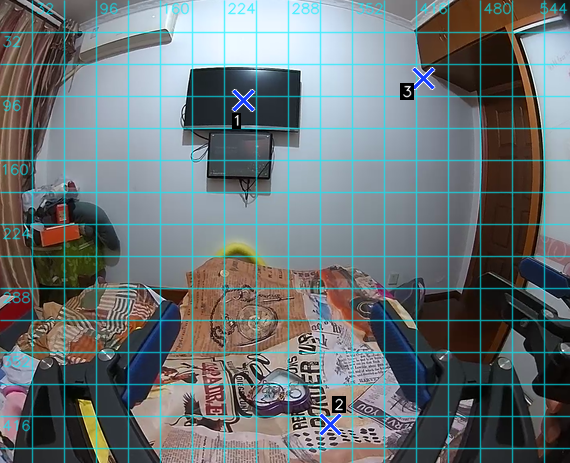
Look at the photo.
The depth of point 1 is 1372 millimetres.
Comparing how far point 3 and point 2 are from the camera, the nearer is point 2.
